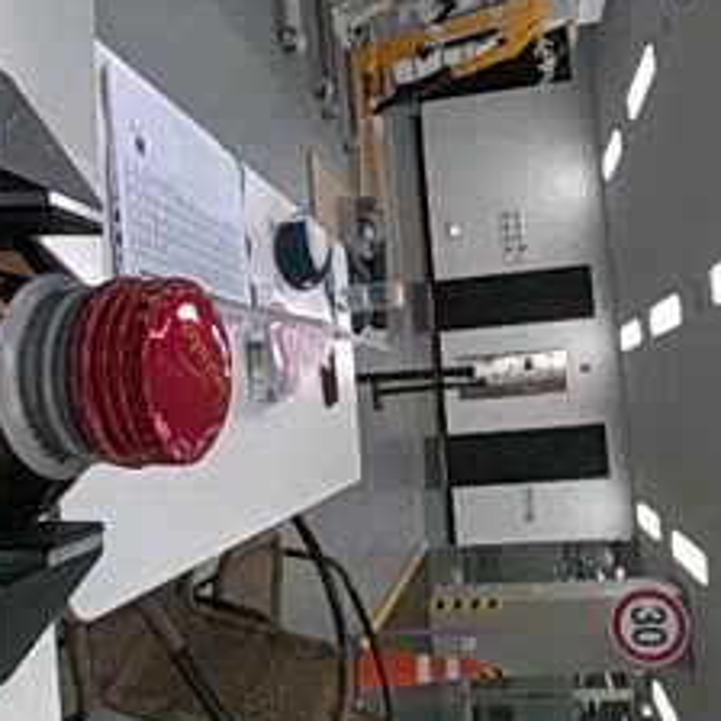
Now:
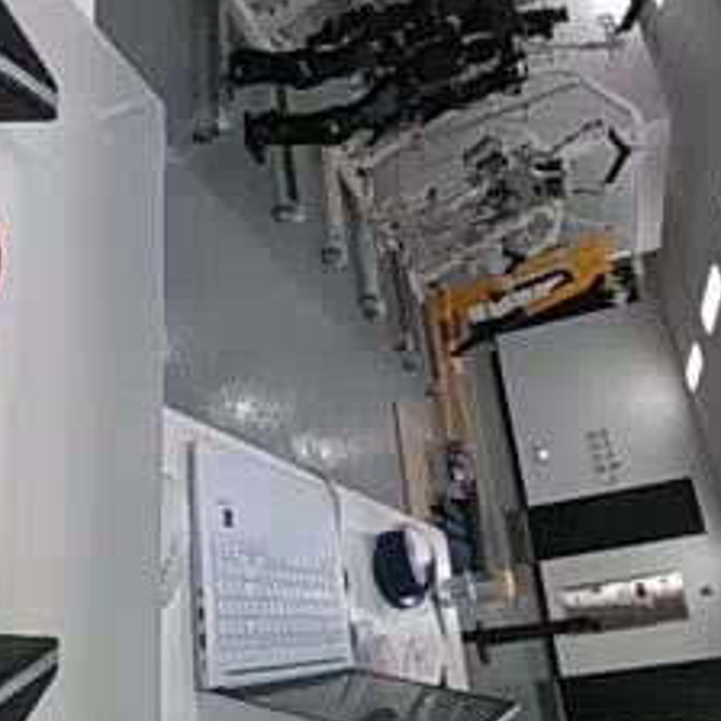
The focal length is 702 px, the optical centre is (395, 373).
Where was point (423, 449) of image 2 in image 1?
[334, 201]
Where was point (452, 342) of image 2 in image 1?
[374, 99]
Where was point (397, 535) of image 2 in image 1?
[298, 226]
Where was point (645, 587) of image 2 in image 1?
[532, 362]
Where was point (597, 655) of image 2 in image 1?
[480, 417]
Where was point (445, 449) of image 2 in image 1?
[357, 204]
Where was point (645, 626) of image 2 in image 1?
[527, 395]
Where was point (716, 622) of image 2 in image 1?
[589, 396]
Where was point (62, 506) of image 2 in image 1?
out of view
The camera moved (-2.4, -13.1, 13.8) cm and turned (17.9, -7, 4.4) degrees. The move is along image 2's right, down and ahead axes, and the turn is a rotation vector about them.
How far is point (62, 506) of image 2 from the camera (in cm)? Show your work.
Same point in image 1: out of view, so can't triangulate
Estimated depth ~ 31.5 cm
